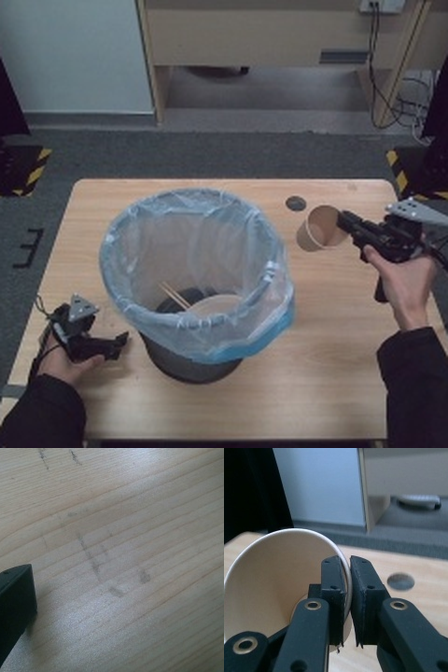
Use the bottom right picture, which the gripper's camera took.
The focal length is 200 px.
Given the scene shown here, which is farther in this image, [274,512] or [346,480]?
[274,512]

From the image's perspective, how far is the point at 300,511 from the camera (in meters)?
1.90

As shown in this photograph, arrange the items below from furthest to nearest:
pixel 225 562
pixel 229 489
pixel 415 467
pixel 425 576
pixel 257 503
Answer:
pixel 257 503
pixel 229 489
pixel 415 467
pixel 225 562
pixel 425 576

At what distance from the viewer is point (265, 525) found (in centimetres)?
172.2

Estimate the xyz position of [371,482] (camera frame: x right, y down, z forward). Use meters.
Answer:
(0.252, -0.550, 1.440)

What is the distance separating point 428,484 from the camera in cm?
128.5

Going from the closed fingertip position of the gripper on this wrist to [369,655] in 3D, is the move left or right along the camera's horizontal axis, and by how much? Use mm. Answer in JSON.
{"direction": "right", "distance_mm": 43}

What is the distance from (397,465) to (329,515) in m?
0.70

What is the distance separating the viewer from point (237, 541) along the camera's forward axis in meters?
0.66

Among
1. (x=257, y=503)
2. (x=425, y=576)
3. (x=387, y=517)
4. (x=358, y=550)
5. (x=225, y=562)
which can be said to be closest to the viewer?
(x=425, y=576)

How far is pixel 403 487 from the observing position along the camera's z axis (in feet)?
4.49

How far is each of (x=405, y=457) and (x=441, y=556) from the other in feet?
2.16

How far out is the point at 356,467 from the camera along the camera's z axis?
1.40 meters

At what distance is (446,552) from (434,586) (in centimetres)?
113.3

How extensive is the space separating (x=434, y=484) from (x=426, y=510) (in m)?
0.63

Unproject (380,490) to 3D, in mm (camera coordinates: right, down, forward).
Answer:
(313, -494, 1452)

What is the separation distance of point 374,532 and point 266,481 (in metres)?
0.94

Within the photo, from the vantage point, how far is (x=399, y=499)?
77.04 inches

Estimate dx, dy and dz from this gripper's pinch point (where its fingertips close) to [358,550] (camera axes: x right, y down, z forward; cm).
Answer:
(5.1, -2.8, 38.6)

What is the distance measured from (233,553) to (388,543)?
118.3cm

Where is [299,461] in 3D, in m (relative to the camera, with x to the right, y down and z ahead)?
(-0.289, -0.771, 1.570)

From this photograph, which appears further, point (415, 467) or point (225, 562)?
point (415, 467)

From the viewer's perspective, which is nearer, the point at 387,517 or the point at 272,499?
the point at 272,499

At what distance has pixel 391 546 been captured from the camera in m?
1.51

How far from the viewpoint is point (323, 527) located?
1.89m

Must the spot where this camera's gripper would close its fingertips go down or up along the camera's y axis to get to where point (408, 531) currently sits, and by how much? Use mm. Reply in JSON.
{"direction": "up", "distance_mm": 232}

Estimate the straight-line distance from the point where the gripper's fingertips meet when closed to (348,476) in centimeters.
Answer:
149.3
